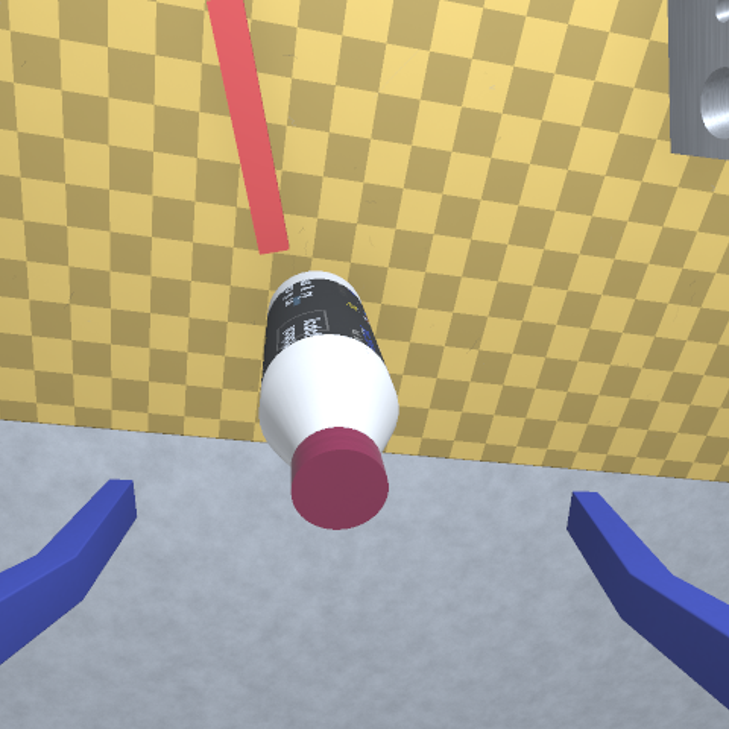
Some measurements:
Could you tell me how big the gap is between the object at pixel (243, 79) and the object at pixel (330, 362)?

0.6 inches

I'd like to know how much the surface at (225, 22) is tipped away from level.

0 deg

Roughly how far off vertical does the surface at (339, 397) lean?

24 deg

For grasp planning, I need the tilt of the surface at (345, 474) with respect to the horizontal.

0 deg

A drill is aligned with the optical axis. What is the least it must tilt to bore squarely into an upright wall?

64 deg

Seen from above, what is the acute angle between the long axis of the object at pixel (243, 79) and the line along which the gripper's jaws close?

81 deg

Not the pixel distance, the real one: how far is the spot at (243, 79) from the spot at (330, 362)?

5.7 inches

